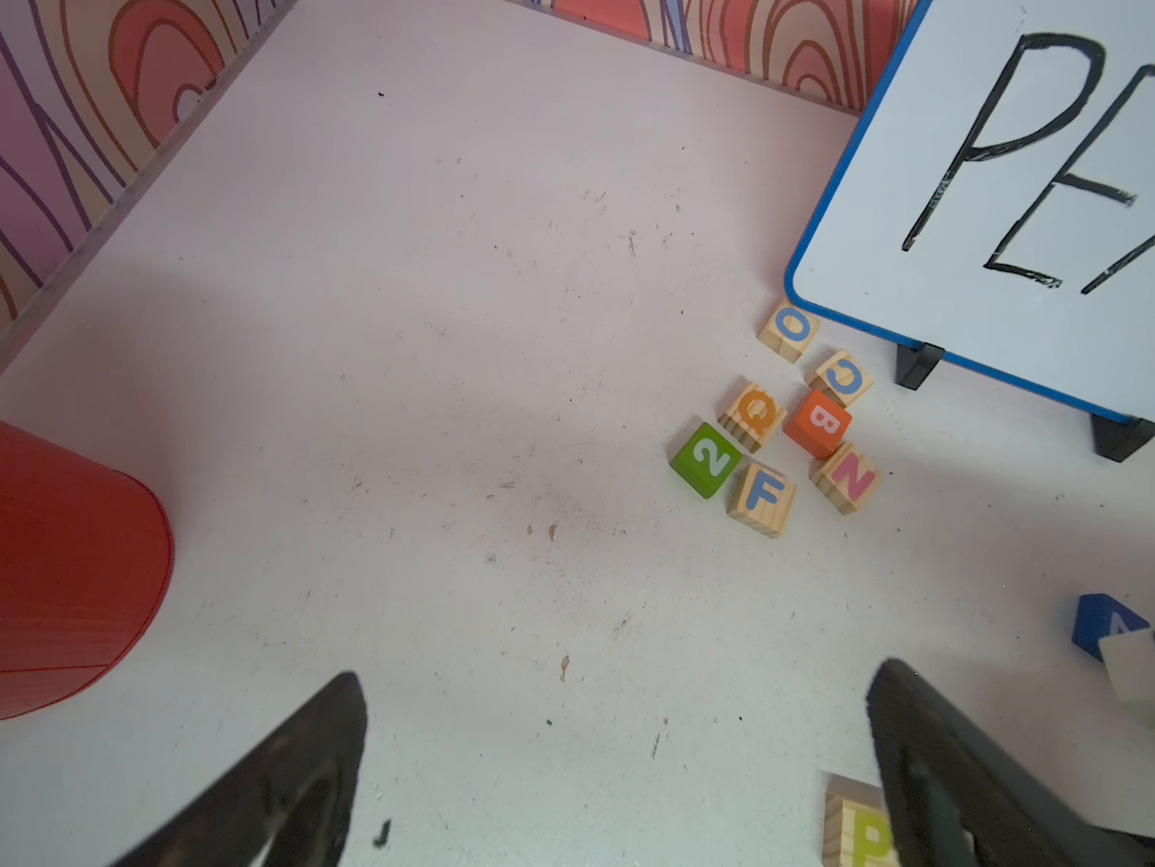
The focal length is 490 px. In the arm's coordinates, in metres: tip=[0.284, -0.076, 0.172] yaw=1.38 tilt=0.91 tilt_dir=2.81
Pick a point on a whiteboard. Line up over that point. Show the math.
Whiteboard: at (1050, 221)
Going straight down, the gripper lands at: (538, 677)
Offset right in the picture ≈ 0.269 m
Offset up in the picture ≈ 0.218 m
Picture right, in the arm's axes = (cos(yaw), sin(yaw)) = (cos(1.38), sin(1.38)) = (0.190, 0.982)
Picture up, in the arm's axes = (-sin(yaw), cos(yaw)) = (-0.982, 0.190)
Move = offset right × picture right + offset up × picture up = 0.269 × (0.190, 0.982) + 0.218 × (-0.982, 0.190) = (-0.163, 0.306) m
New position = tip + move = (0.284, -0.076) + (-0.163, 0.306) = (0.121, 0.230) m
Length of the move = √((-0.163)² + 0.306²) = 0.347 m
Lined up to begin with (within 0.02 m)? 0.347 ≥ 0.02, so no
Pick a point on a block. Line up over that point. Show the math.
Block: at (708, 459)
Going straight down, the gripper lands at: (538, 677)
Offset right in the picture ≈ 0.092 m
Offset up in the picture ≈ 0.106 m
Picture right, in the arm's axes = (cos(yaw), sin(yaw)) = (cos(1.38), sin(1.38)) = (0.190, 0.982)
Picture up, in the arm's axes = (-sin(yaw), cos(yaw)) = (-0.982, 0.190)
Move = offset right × picture right + offset up × picture up = 0.092 × (0.190, 0.982) + 0.106 × (-0.982, 0.190) = (-0.087, 0.110) m
New position = tip + move = (0.284, -0.076) + (-0.087, 0.110) = (0.197, 0.034) m
Length of the move = √((-0.087)² + 0.110²) = 0.140 m
Lined up to begin with (within 0.02 m)? 0.140 ≥ 0.02, so no
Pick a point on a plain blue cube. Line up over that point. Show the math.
Plain blue cube: at (1103, 618)
Going straight down, the gripper lands at: (538, 677)
Offset right in the picture ≈ 0.325 m
Offset up in the picture ≈ 0.028 m
Picture right, in the arm's axes = (cos(yaw), sin(yaw)) = (cos(1.38), sin(1.38)) = (0.190, 0.982)
Picture up, in the arm's axes = (-sin(yaw), cos(yaw)) = (-0.982, 0.190)
Move = offset right × picture right + offset up × picture up = 0.325 × (0.190, 0.982) + 0.028 × (-0.982, 0.190) = (0.034, 0.324) m
New position = tip + move = (0.284, -0.076) + (0.034, 0.324) = (0.318, 0.248) m
Length of the move = √(0.034² + 0.324²) = 0.326 m
Lined up to begin with (within 0.02 m)? 0.326 ≥ 0.02, so no
